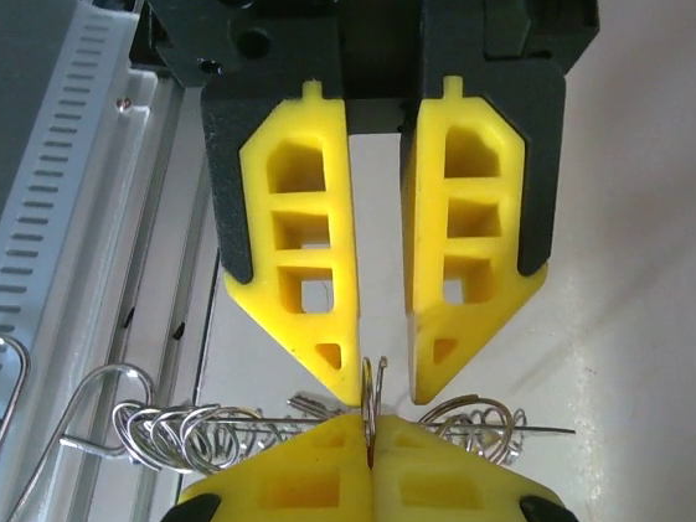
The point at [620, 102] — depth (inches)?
14.4in

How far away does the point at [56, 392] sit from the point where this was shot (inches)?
10.3in

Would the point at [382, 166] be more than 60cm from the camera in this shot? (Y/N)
N

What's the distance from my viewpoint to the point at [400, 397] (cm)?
27.4cm

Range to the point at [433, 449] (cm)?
7.6cm

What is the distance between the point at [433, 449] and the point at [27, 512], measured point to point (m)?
0.255m

